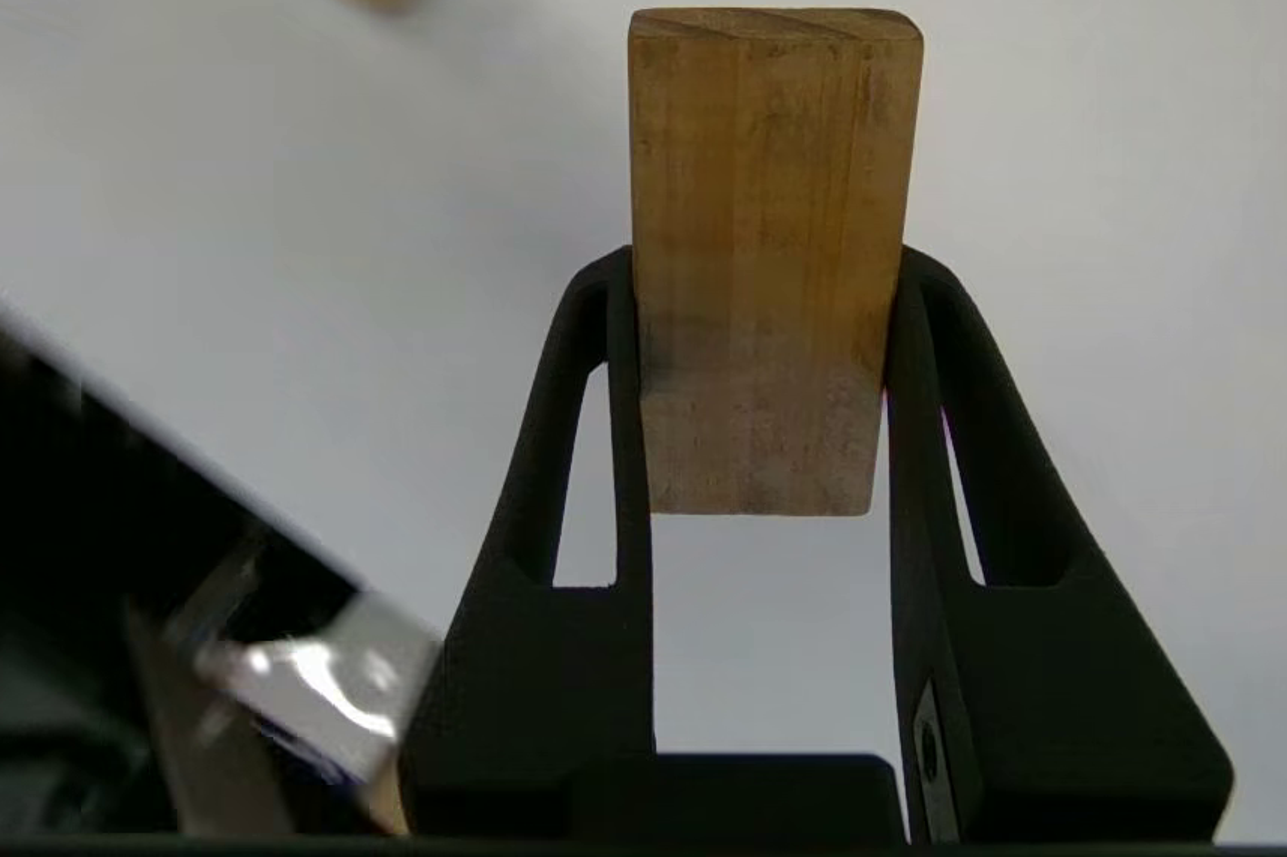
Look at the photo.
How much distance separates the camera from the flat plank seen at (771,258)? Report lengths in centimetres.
11.8 cm.
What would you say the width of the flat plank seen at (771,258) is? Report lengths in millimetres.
32 mm.
